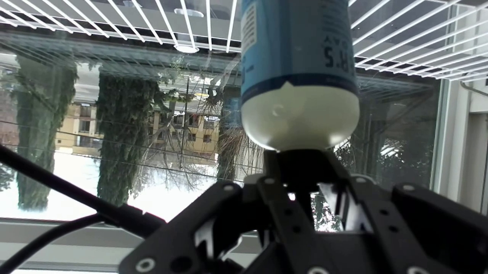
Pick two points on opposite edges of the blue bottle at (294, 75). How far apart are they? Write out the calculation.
Actual size ≈ 6.2 cm
Edge pixels: (241, 75), (355, 75)
Size in the image = 355 - 241 = 114 px
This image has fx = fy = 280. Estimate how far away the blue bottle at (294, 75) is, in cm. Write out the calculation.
Distance = focal length * actual size / size in the image = 280 * 6.2 / 114 = 15.2 cm
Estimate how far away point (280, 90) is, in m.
0.140
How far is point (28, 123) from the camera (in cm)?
46.5
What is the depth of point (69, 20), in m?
0.364
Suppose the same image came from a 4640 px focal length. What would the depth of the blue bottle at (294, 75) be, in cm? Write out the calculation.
Distance = focal length * actual size / size in the image = 4640 * 6.2 / 114 = 252.4 cm
